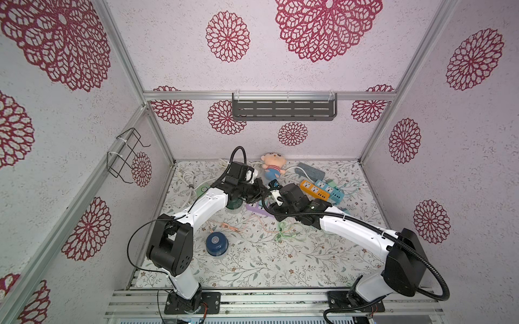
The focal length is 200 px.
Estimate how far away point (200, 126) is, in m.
1.096
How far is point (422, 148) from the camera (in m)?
0.838
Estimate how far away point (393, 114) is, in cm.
100.3
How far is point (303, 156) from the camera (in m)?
1.275
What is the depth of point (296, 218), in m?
0.615
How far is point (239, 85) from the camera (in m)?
0.926
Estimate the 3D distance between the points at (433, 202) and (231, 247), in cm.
84.1
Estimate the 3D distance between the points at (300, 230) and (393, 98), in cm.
76.4
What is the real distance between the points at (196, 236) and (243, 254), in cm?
23.8
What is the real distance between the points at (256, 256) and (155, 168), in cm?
72.3
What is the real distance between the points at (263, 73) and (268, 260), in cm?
81.6
